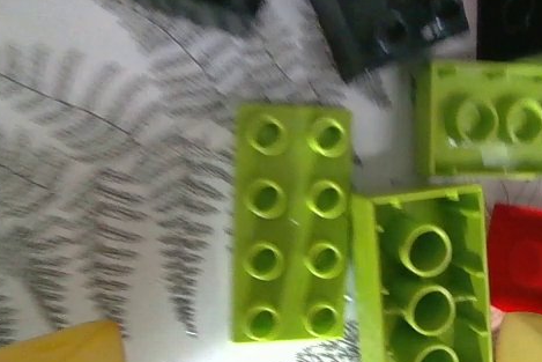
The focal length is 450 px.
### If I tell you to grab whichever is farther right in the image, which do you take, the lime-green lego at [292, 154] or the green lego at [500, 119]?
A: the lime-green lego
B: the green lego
B

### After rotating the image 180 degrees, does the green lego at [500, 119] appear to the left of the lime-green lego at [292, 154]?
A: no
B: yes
B

